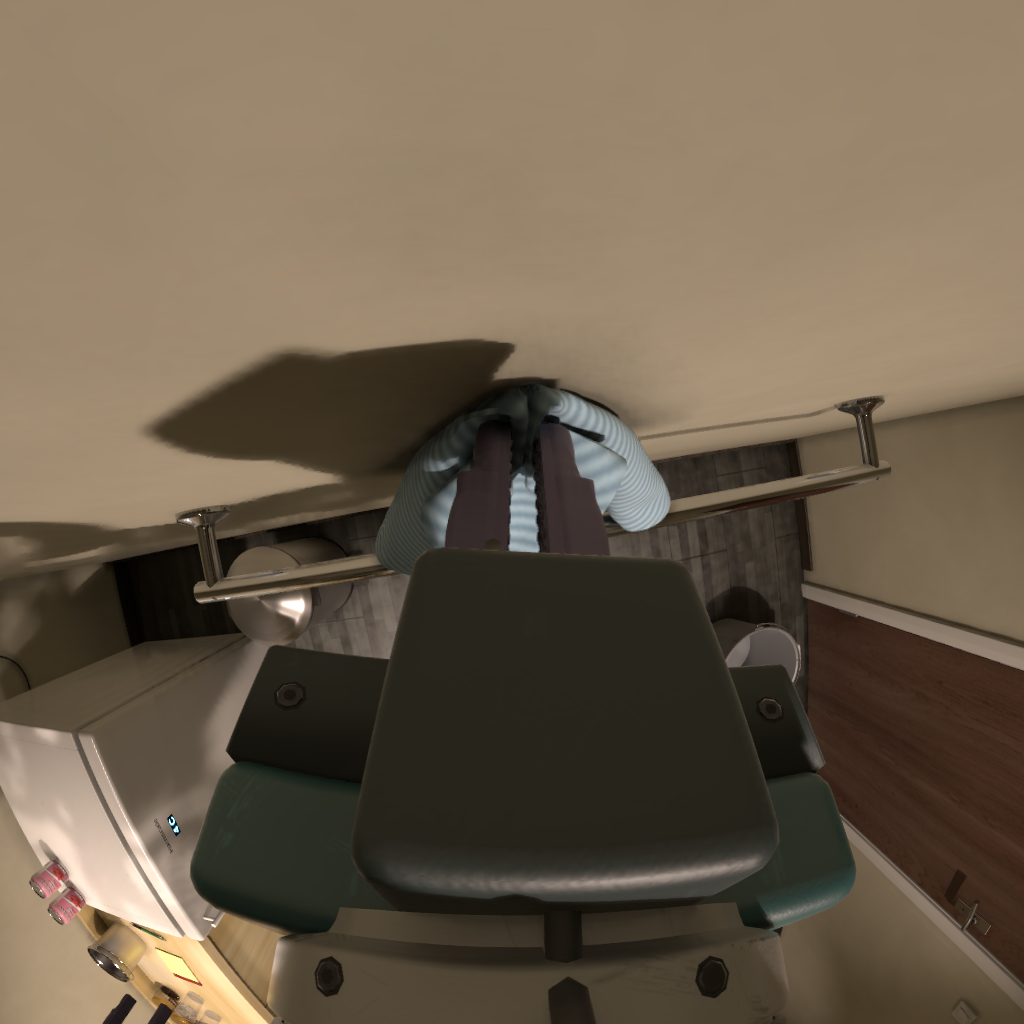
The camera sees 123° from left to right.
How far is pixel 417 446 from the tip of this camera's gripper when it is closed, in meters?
0.093

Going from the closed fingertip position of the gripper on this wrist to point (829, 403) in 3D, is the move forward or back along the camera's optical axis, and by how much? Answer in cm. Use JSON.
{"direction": "forward", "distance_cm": 17.6}

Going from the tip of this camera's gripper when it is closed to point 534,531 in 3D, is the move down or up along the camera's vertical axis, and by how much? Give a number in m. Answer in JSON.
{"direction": "down", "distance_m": 0.033}

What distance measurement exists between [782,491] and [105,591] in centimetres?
192.5

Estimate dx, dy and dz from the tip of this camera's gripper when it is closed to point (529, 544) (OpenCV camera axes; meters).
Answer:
(0.004, 0.039, 0.056)

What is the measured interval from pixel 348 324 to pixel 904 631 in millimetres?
1431

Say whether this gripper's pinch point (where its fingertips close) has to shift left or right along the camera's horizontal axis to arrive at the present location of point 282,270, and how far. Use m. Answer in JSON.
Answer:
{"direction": "left", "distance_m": 0.033}

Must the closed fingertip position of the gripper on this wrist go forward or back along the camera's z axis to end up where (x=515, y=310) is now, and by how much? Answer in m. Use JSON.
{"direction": "back", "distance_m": 0.083}

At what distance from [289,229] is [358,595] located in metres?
1.463

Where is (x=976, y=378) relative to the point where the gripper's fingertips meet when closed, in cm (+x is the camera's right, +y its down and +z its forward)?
(37.7, -8.5, 8.0)

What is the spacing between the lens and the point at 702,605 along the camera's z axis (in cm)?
4.6

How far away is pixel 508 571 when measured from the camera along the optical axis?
4.8cm

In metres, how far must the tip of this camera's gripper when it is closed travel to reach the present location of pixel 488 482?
0.046

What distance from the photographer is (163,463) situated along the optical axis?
0.139 meters

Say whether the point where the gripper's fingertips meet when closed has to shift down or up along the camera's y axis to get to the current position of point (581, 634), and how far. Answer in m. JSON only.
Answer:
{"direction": "down", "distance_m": 0.035}

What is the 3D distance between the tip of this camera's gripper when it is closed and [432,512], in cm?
4.5

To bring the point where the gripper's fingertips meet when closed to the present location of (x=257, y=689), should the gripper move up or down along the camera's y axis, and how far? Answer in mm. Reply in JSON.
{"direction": "down", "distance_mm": 49}

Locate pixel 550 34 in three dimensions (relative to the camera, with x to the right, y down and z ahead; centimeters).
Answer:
(0.3, -3.6, 2.3)

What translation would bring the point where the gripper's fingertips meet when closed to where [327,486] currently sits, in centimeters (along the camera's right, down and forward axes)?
(-15.2, 0.4, 19.7)

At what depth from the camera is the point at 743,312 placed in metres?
0.098
